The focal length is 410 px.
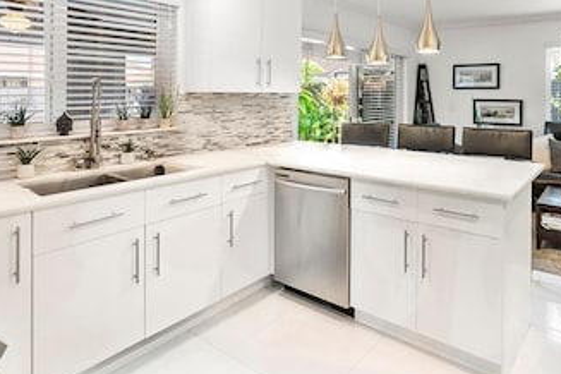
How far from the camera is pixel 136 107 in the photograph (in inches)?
115

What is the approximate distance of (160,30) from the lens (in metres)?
2.91

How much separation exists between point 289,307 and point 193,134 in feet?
4.53

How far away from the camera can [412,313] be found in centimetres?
220

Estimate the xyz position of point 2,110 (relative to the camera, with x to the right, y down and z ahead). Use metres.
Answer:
(-1.43, -0.44, 2.42)

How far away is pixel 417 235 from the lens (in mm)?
2089

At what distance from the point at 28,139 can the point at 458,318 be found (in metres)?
2.42

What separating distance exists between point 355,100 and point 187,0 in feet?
9.97

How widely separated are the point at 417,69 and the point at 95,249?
5516 mm

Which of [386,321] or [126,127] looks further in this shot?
[126,127]

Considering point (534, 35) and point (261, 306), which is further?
point (534, 35)

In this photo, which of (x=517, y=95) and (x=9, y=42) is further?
(x=517, y=95)

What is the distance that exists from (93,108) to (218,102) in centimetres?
93

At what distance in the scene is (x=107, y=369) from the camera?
2.32 metres

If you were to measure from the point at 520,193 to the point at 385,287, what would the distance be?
0.88 m

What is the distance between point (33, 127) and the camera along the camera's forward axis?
2540mm

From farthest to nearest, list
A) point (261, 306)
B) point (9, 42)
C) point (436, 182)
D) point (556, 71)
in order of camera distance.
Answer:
point (556, 71)
point (261, 306)
point (9, 42)
point (436, 182)

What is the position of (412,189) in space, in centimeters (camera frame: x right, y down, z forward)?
(69, 1, 206)

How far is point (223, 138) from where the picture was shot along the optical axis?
3.34m

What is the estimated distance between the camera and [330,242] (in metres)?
2.52

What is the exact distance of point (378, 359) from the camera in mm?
2218

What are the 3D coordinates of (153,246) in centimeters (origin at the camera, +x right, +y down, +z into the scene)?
(-61, 27, 231)

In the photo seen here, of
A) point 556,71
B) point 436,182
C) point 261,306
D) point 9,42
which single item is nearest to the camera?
point 436,182
